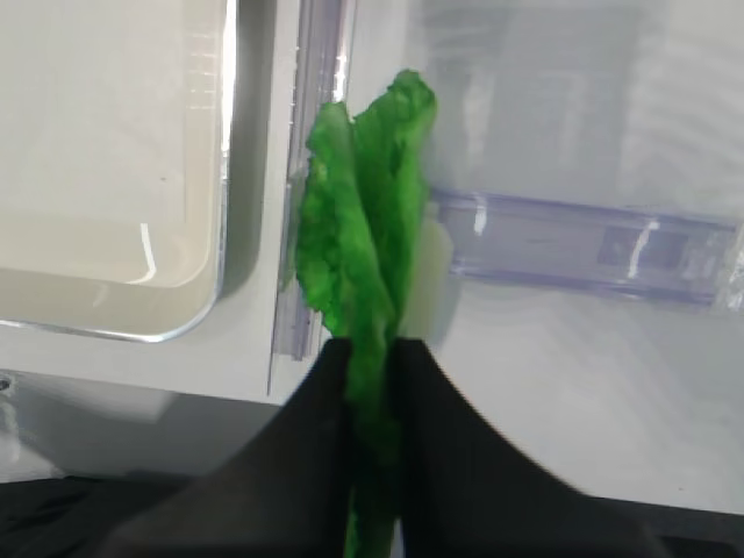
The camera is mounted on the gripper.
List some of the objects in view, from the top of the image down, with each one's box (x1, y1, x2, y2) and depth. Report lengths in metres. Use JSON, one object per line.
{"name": "white plastic tray", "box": [0, 0, 236, 341], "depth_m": 0.202}
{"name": "clear plastic container", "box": [273, 0, 356, 360], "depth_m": 0.192}
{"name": "clear plastic container", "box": [432, 191, 741, 309], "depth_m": 0.215}

